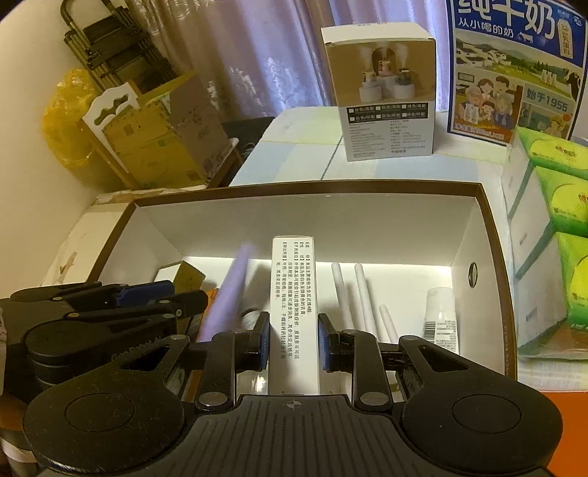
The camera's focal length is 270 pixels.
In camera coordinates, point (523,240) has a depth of 212 millimeters.
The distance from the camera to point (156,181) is 1060 millimeters.
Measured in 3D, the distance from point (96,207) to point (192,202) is 1309 millimeters.
